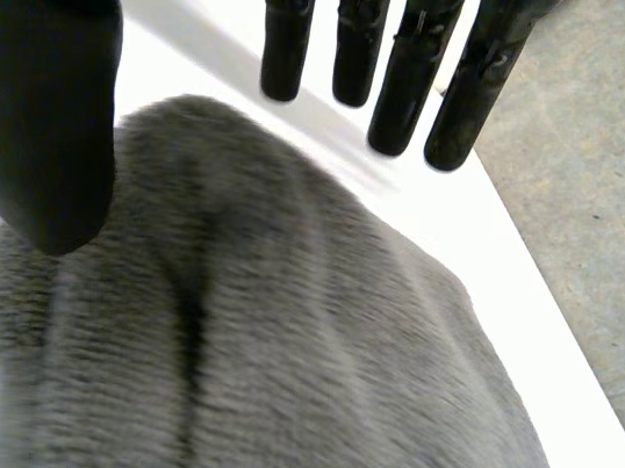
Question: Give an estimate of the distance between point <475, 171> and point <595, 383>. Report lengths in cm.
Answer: My estimate is 33.2 centimetres.

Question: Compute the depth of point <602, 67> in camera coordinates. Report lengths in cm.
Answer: Roughly 70.2 centimetres.

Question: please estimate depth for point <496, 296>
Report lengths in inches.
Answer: I'd estimate 19.2 inches.

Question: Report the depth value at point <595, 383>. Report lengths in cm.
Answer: About 58.5 centimetres from the camera.

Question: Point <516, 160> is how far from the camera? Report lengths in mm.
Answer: It's about 757 millimetres away.

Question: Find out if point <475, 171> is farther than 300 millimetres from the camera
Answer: Yes.

